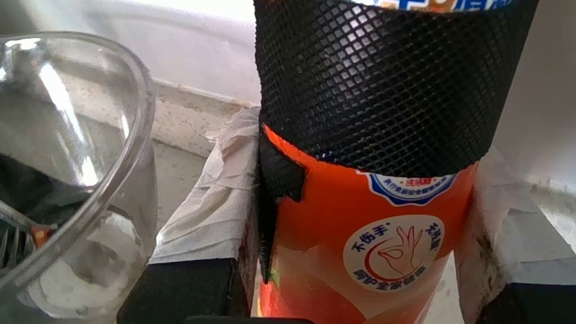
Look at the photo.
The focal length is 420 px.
(1) What is the distance between the camera and the point at <219, 182> in mm? Format: JSON
Solution: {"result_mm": 106}
(2) The point at <142, 236> — depth in mm? Format: JSON
Solution: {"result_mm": 195}
(3) Camera distance of the point at <538, 235> in mm? Format: JSON
Solution: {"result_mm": 90}
(4) I want to know how far the point at <534, 130> is from the camera. (in mm) Format: JSON
Solution: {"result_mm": 155}
(5) If you stretched a string from the point at <435, 236> straight to the point at <219, 182>, how long would it be in mm? Format: JSON
Solution: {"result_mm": 54}
